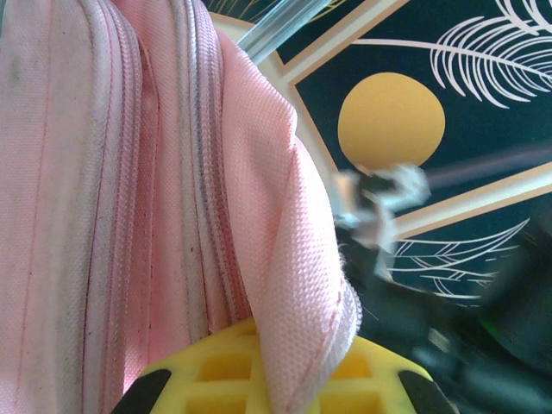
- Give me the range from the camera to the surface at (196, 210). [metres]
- About 0.09 m.
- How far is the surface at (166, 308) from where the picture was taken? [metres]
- About 0.10 m.
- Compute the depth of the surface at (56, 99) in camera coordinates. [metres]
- About 0.10 m.
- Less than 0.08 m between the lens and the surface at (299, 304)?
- Yes.
